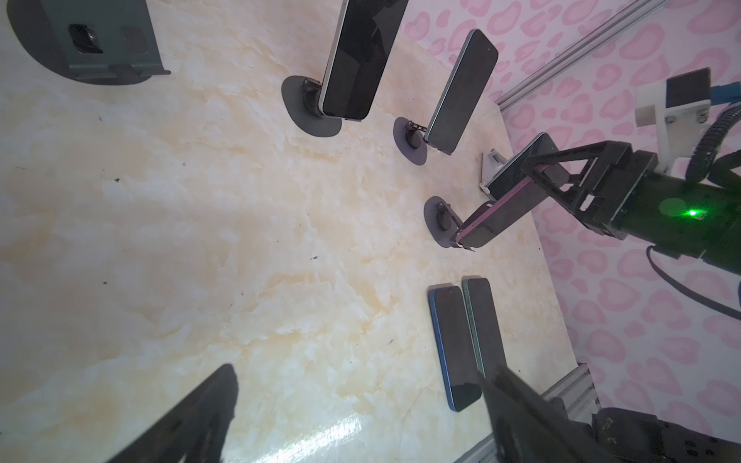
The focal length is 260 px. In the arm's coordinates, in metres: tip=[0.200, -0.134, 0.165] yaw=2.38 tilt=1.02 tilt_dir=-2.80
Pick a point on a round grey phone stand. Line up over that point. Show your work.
Round grey phone stand: at (299, 89)
Where the gripper would land: (241, 364)
Gap right in the picture ≈ 0.020 m
Gap up in the picture ≈ 0.297 m
Picture right, in the arm's axes = (cos(yaw), sin(yaw)) = (cos(2.38), sin(2.38)) = (-0.724, 0.690)
Picture up, in the arm's axes = (-sin(yaw), cos(yaw)) = (-0.690, -0.724)
Move = gap right × picture right + gap up × picture up = 0.020 × (-0.724, 0.690) + 0.297 × (-0.690, -0.724) = (-0.219, -0.201) m
New position = tip + move = (0.200, -0.134) + (-0.219, -0.201) = (-0.019, -0.335) m
Distance to move = √((-0.219)² + (-0.201)²) = 0.297 m
Lined up already (within 0.02 m)? 0.297 ≥ 0.02, so no
